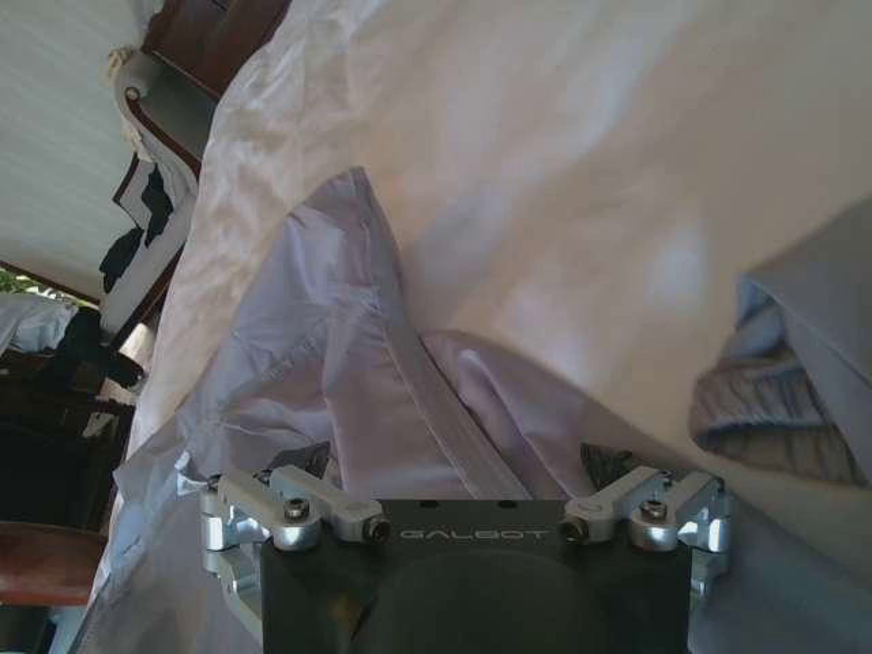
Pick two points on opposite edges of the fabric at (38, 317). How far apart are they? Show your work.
Physical size ≈ 34.3 cm
Edges: (38, 296), (38, 352)
Size in pixels = 352 - 296 = 56 px
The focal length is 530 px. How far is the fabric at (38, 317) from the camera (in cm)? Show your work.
Depth = focal length · physical size / size in pixels = 530 · 34.3 / 56 = 324.6 cm
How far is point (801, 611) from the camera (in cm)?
14.6
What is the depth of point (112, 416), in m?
3.417
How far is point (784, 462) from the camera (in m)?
0.162
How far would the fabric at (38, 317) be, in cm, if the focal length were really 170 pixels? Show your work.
Depth = focal length · physical size / size in pixels = 170 · 34.3 / 56 = 104.1 cm
